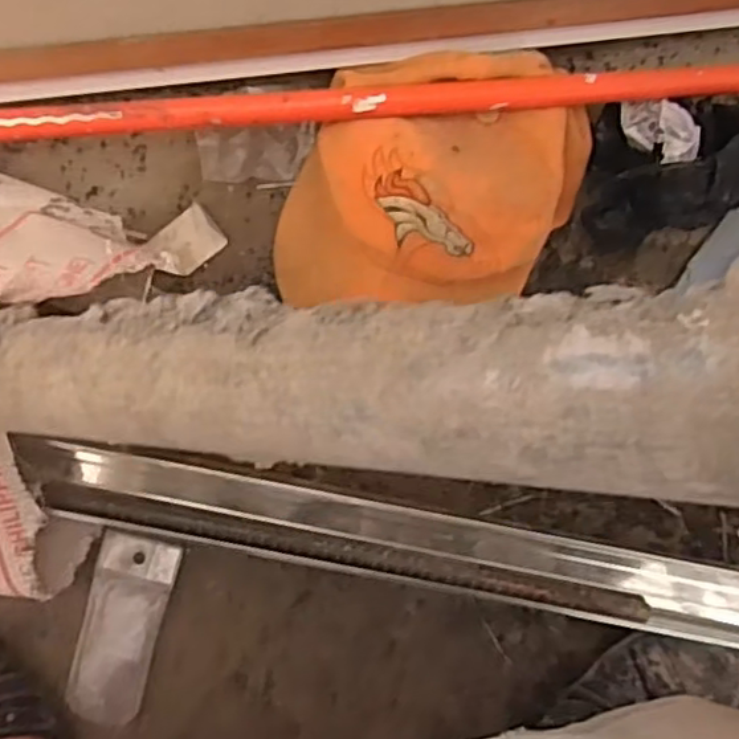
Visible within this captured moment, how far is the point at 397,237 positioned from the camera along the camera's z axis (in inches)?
21.06

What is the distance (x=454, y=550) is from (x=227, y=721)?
0.20m

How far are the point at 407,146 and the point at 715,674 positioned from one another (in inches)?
15.92

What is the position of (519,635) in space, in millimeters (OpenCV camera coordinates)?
(106, 183, 589)

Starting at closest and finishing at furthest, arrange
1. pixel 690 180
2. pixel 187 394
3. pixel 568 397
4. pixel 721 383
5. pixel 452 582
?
pixel 721 383 → pixel 568 397 → pixel 187 394 → pixel 690 180 → pixel 452 582

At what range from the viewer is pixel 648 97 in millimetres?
531

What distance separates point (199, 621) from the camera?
1.933 ft

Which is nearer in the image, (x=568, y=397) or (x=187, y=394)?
(x=568, y=397)

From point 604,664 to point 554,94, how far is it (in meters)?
0.38

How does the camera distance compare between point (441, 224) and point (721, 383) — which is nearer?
point (721, 383)

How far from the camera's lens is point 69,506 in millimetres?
541

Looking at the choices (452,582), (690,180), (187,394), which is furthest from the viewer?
(452,582)

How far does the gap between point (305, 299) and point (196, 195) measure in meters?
0.11

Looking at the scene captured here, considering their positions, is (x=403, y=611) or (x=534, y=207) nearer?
(x=534, y=207)

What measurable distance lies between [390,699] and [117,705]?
183 millimetres

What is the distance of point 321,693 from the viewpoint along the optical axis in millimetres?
588

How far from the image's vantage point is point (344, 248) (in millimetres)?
566

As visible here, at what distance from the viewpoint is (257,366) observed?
0.25 m

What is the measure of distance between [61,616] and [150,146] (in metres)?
0.33

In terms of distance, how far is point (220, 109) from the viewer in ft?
1.71

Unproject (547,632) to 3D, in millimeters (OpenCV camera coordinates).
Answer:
(125, 182, 588)

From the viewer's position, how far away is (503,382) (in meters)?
0.20

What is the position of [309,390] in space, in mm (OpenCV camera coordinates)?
(-17, 5, 235)
